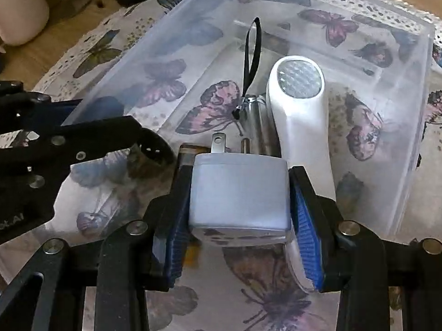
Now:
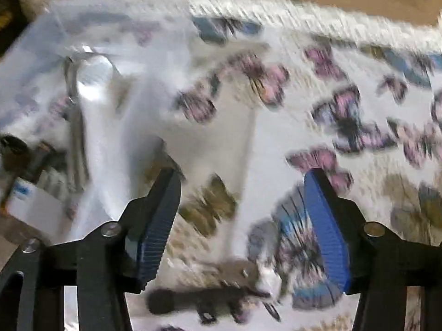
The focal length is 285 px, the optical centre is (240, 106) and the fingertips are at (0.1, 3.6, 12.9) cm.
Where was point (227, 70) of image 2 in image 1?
[430, 109]
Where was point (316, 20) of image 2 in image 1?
out of view
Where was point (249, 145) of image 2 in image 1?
out of view
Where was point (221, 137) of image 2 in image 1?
[423, 193]
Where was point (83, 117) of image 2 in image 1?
[278, 133]
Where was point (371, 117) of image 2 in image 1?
out of view
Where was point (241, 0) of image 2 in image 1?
[440, 25]
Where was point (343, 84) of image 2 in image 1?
out of view
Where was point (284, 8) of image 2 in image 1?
out of view
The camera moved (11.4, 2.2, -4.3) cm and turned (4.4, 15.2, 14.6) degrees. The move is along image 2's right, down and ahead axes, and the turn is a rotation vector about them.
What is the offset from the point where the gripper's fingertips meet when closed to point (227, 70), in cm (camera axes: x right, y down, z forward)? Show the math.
In image 1: (430, 109)
Lens distortion: too large to triangulate
Depth ≈ 28.5 cm
Right of the camera = (x - centre x) · depth / focal length = (227 - 240) · 28.5 / 285 = -1.3 cm
Down from the camera = (y - centre y) · depth / focal length = (70 - 106) · 28.5 / 285 = -3.6 cm
From the fingertips = (right, down, depth) - fingertips = (-1.3, -3.6, 28.5) - (0.1, 3.6, 12.9) = (-1.4, -7.2, 15.6) cm
Between the fingers? no
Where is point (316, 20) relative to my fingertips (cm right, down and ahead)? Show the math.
In image 1: out of view, so can't triangulate
Depth ≈ 32.5 cm
Right of the camera ≈ 9.1 cm
Down from the camera ≈ -10.4 cm
From the fingertips = (right, down, depth) - fingertips = (9.1, -10.4, 32.5) - (0.1, 3.6, 12.9) = (9.0, -14.0, 19.6) cm
Between the fingers? no
